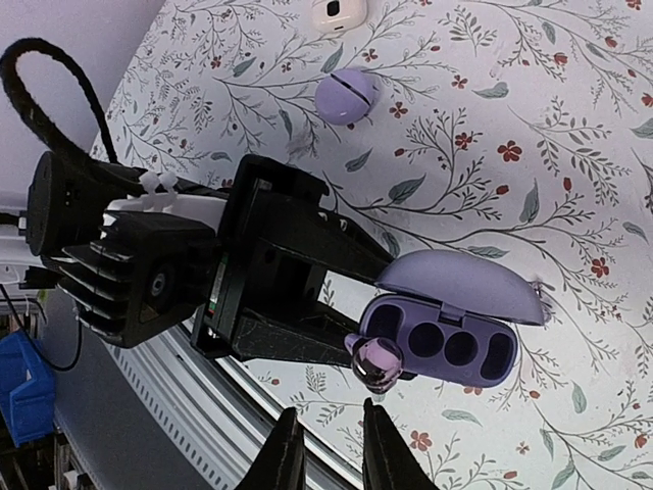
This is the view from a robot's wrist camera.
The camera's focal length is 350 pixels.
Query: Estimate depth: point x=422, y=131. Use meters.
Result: 0.250 meters
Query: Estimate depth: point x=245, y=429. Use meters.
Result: 0.308 meters
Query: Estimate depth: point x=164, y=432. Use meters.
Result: 0.362 meters
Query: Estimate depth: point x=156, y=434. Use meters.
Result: 0.370 meters
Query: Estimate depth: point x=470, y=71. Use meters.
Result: 0.234 meters
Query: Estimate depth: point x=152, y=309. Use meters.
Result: 0.091 meters
